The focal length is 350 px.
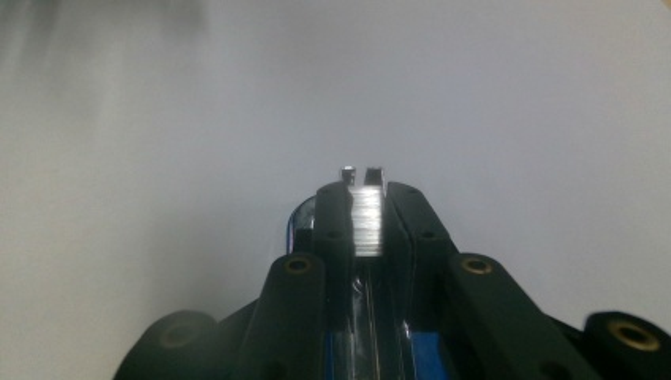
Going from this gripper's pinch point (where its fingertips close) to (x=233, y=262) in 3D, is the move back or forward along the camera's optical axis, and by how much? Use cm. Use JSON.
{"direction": "forward", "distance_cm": 3.0}

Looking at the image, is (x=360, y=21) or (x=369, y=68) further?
(x=360, y=21)

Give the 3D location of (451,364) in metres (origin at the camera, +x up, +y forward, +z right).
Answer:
(-0.034, 0.067, 0.023)

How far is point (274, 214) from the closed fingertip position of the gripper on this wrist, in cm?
5.5

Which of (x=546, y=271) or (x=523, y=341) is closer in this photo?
(x=523, y=341)

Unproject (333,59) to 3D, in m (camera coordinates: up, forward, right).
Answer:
(0.077, 0.204, -0.001)

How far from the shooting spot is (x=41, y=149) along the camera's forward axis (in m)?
0.173

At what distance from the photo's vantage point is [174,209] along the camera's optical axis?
0.155 meters

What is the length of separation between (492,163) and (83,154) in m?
0.203

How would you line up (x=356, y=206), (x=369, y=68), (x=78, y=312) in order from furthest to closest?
1. (x=369, y=68)
2. (x=78, y=312)
3. (x=356, y=206)

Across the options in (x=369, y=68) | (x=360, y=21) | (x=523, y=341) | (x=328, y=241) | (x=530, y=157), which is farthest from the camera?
(x=360, y=21)

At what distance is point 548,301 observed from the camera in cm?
13.3

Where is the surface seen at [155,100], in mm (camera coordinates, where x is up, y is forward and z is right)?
(49, 189, -99)

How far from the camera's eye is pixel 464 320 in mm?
61

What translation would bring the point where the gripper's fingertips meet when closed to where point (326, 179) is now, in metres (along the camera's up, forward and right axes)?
(0.011, 0.050, -0.013)

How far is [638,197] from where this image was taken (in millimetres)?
155

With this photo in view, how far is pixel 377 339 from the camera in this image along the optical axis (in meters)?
0.085

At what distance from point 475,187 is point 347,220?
97 mm

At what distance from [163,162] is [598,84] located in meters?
0.236

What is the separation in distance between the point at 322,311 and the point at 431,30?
0.207 meters

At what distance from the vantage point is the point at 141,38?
0.216 m

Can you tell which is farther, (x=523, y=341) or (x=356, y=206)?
(x=356, y=206)

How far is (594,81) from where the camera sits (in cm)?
19.1

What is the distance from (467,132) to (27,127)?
0.754ft

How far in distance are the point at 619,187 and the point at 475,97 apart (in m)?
0.079

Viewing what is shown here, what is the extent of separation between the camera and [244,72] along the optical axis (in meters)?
0.199

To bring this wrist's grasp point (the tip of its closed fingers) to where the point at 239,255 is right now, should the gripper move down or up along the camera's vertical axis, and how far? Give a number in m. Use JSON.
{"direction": "down", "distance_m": 0.021}
